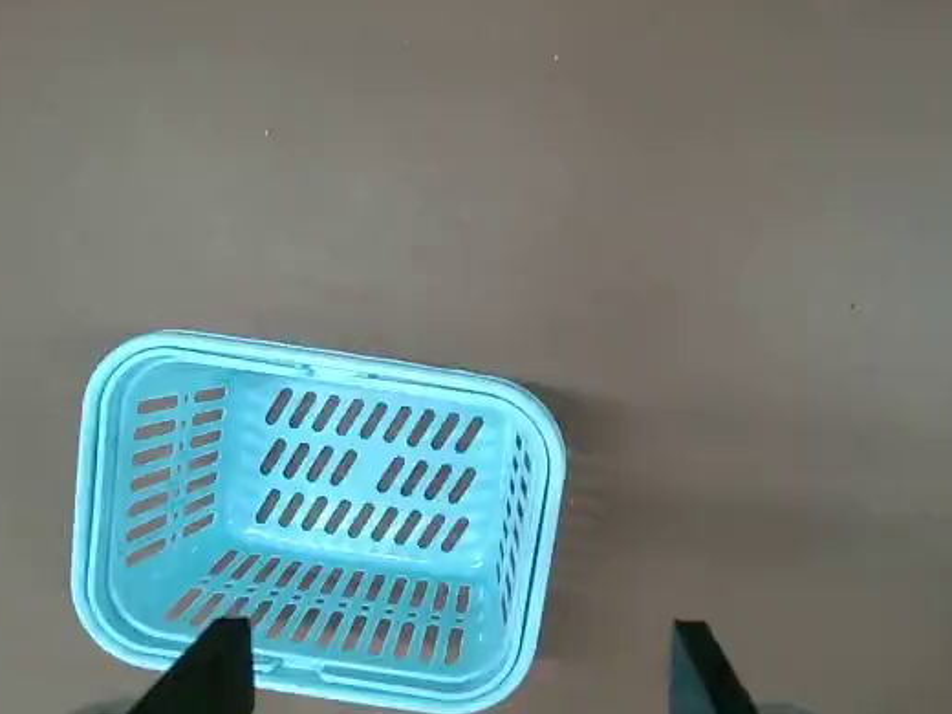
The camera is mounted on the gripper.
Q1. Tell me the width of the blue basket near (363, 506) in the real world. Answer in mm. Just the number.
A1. 320

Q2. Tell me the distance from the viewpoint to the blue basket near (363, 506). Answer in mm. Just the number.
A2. 652

